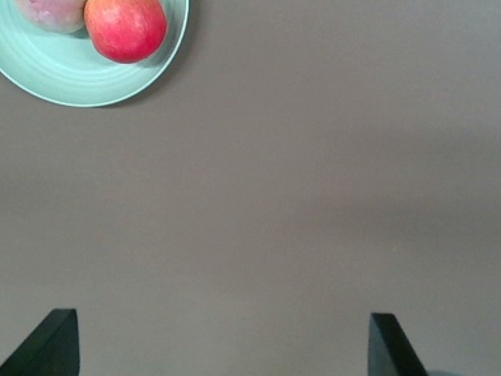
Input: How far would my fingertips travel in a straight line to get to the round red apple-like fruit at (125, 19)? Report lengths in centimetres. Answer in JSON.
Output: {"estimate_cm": 35.4}
